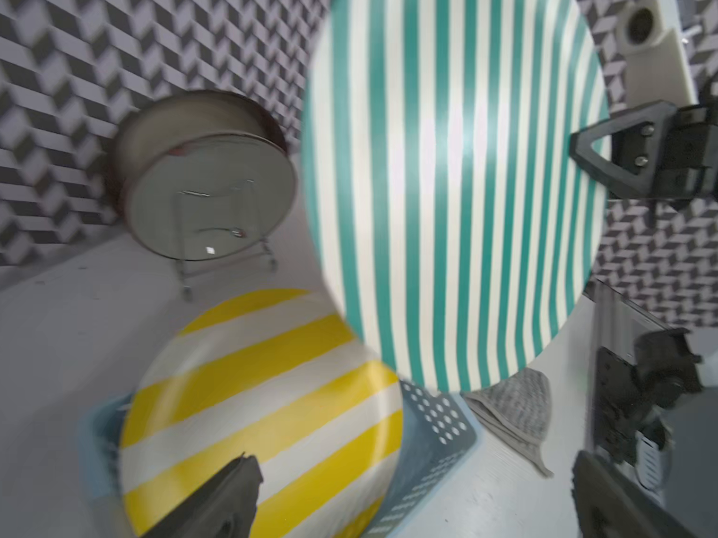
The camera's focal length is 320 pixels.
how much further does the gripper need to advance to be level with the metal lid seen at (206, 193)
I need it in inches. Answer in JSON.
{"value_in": 12.2}
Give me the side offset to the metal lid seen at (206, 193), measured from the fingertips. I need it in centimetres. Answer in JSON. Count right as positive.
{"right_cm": -20.7}
